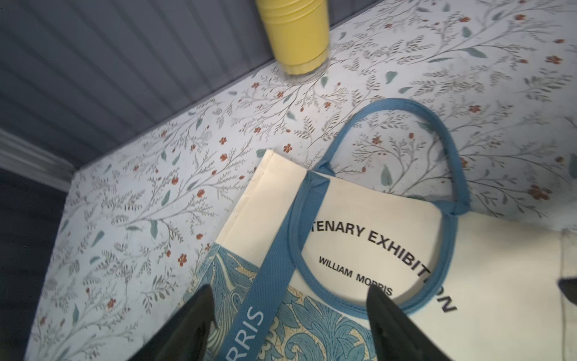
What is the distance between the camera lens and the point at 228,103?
449 millimetres

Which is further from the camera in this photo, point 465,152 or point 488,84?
point 488,84

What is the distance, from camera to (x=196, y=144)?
420 millimetres

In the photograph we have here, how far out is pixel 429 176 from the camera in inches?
10.43

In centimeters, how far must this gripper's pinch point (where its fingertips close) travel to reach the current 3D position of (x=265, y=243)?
17.4

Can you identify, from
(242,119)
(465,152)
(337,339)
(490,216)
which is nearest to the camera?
(337,339)

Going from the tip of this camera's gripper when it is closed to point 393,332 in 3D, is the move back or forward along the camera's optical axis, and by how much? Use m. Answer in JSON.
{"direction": "back", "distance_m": 0.025}

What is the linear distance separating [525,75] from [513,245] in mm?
241

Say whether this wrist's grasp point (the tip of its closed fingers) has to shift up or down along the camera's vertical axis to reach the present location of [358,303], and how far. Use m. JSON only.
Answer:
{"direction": "down", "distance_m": 0.077}

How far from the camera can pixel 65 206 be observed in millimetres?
452

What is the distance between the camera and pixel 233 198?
338 millimetres

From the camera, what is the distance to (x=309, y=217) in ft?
0.897

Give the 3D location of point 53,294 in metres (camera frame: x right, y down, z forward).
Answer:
(-0.410, 0.186, 0.352)

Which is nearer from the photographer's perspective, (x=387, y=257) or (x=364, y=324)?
(x=364, y=324)

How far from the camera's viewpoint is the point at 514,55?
30.6 centimetres

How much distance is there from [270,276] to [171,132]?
0.390 m

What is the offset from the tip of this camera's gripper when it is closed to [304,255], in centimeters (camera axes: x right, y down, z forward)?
(2.0, 4.0, 16.2)

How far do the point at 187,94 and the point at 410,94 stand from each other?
1.603ft

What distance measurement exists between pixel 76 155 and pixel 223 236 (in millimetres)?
531

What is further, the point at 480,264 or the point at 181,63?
the point at 181,63

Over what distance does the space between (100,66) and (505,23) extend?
2.415 ft

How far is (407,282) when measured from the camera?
0.221m

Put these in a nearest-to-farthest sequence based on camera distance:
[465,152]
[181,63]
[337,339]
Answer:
[337,339] < [465,152] < [181,63]

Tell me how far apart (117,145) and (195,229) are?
398 mm

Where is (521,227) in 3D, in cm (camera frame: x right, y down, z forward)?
(24.8, 4.8, 21.4)

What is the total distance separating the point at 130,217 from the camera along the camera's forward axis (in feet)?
1.248

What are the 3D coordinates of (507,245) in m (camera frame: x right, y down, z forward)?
(0.230, 0.064, 0.211)
